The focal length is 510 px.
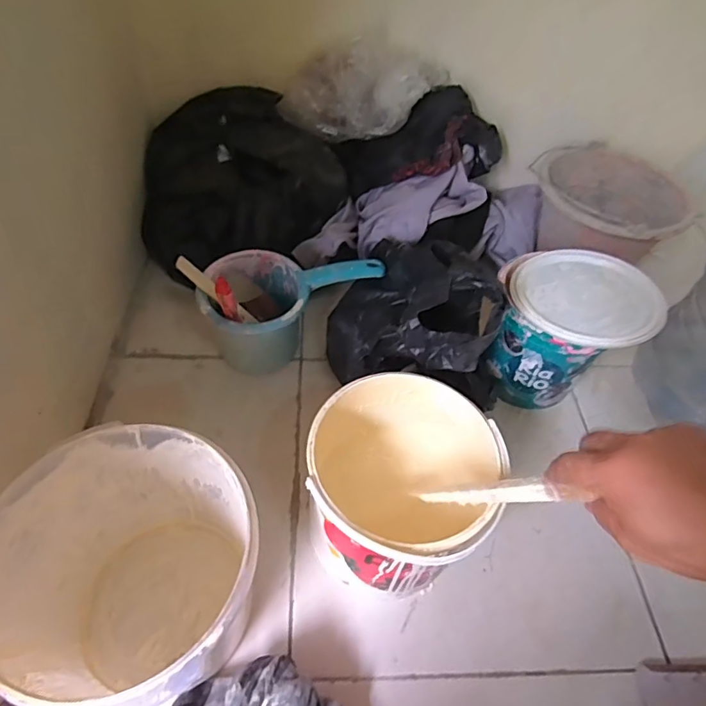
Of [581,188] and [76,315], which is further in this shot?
[581,188]

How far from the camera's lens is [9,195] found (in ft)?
1.587

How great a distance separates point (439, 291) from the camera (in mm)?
552

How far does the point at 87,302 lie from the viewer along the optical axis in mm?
650

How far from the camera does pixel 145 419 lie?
633 millimetres

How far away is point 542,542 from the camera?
59.5 cm

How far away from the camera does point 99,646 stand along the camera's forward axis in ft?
1.633

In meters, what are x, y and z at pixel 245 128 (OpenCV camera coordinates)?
(-0.157, -0.329, 0.748)

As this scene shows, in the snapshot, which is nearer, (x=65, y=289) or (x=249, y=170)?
(x=65, y=289)

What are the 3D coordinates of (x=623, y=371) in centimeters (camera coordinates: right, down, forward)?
(40.0, 2.7, 75.4)

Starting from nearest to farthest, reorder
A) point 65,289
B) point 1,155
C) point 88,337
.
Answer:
point 1,155 → point 65,289 → point 88,337

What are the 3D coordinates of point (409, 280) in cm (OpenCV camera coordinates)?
(6.8, -8.8, 61.5)

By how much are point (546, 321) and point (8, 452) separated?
0.577m

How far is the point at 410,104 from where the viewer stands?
72.3 cm

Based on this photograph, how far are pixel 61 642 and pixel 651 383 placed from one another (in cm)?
73.1

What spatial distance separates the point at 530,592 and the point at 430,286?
35.8 centimetres

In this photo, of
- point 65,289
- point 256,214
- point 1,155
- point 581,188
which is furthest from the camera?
point 581,188

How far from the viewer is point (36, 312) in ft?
1.747

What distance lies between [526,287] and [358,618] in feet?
1.378

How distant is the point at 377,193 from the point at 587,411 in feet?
1.481

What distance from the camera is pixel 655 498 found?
0.933ft

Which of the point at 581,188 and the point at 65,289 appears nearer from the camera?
the point at 65,289

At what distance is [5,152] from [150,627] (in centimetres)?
47.7
